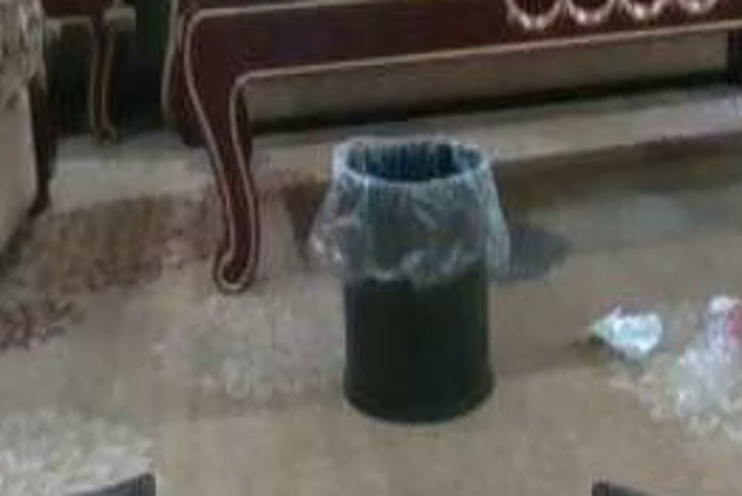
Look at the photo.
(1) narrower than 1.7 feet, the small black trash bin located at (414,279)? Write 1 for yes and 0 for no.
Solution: 1
